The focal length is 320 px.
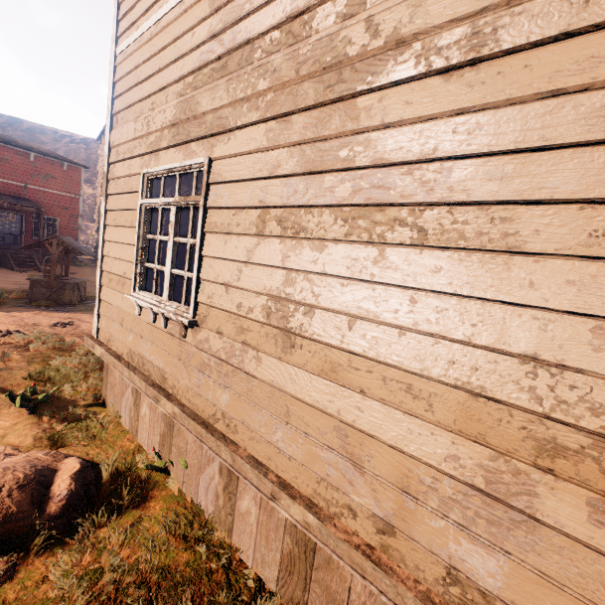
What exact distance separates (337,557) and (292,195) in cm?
224

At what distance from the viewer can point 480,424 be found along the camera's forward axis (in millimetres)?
1443

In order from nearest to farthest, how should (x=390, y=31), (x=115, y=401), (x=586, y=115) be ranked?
1. (x=586, y=115)
2. (x=390, y=31)
3. (x=115, y=401)

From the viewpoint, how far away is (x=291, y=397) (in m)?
2.21

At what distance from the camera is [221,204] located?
271 centimetres

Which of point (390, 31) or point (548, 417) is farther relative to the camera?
point (390, 31)

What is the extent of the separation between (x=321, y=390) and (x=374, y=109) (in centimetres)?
169

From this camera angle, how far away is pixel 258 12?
2407 millimetres

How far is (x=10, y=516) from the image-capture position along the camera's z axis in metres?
2.55

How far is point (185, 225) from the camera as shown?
546 cm

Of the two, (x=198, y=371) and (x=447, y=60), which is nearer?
(x=447, y=60)

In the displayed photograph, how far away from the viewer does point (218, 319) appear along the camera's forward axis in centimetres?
276

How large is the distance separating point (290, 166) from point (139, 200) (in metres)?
2.38

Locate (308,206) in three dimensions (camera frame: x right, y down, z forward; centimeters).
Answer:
(4, -64, 209)

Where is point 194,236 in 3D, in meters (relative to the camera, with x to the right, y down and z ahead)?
(-1.92, -1.17, 5.63)

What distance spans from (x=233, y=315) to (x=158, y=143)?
7.47ft

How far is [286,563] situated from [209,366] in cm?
162

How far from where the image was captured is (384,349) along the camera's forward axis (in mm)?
1741

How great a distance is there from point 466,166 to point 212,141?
2.22 metres

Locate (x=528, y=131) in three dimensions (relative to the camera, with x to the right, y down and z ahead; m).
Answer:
(0.94, -0.71, 1.31)

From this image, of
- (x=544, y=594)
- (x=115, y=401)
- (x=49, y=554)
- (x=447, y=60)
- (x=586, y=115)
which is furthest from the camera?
(x=115, y=401)

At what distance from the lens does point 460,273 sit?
1491mm
